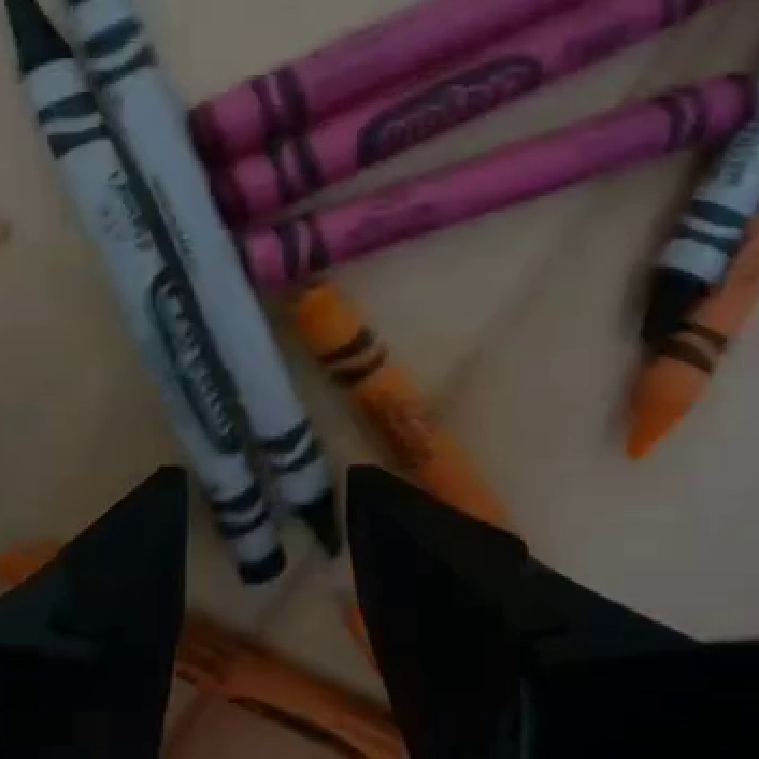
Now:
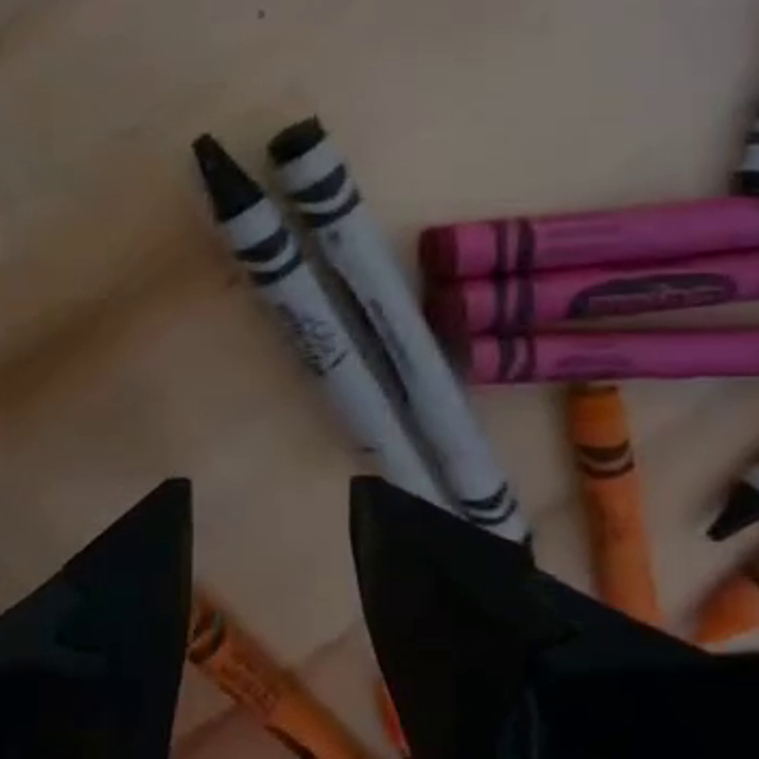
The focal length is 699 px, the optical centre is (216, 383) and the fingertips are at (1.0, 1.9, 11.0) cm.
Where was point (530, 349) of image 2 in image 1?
[313, 231]
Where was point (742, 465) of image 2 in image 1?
[650, 253]
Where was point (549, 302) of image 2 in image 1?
[333, 152]
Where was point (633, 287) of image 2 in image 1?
[422, 101]
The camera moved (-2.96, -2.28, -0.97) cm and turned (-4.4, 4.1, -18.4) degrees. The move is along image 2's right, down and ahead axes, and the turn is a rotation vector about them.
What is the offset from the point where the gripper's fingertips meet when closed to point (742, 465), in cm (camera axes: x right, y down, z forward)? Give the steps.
Match in image 1: (650, 253)
Lens distortion: small
Without the rotation = (650, 253) rotated by (4.4, -4.1, 18.4) degrees = (614, 337)
Disparity in x = 614 - 742 = -128 px
Pixels from centre = 614 - 216 = 398 px
Depth = (focal length * move right - pixels from centre * move ahead) / disparity = (699 * (-2.96) - 398 * (-0.97)) / (-128) = (-2069.04 - (-386.06)) / (-128) = -1682.98 / (-128) = 13.1 cm
Right of the camera ~ 10.0 cm
Down from the camera ~ 1.6 cm
From the fingertips = (right, down, depth) - fingertips = (10.0, 1.6, 13.1) - (1.0, 1.9, 11.0) = (9.0, -0.3, 2.1) cm
Would the fingertips close on that exact spot? no
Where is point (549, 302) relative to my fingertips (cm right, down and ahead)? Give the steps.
Match in image 1: (333, 152)
Lens distortion: small
Without the rotation = (333, 152) rotated by (4.4, -4.1, 18.4) degrees = (361, 137)
Disparity in x = 361 - 549 = -188 px
Pixels from centre = 361 - 216 = 145 px
Depth = (focal length * move right - pixels from centre * move ahead) / disparity = (699 * (-2.96) - 145 * (-0.97)) / (-188) = (-2069.04 - (-140.65)) / (-188) = -1928.39 / (-188) = 10.3 cm
Right of the camera = (x - centre x) * depth / focal length = (549 - 216) * 10.3 / 699 = 4.9 cm
Down from the camera = (y - centre y) * depth / focal length = (302 - 383) * 10.3 / 699 = -1.2 cm
From the fingertips = (right, down, depth) - fingertips = (4.9, -1.2, 10.3) - (1.0, 1.9, 11.0) = (3.9, -3.1, -0.7) cm
Would the fingertips close on that exact spot? no
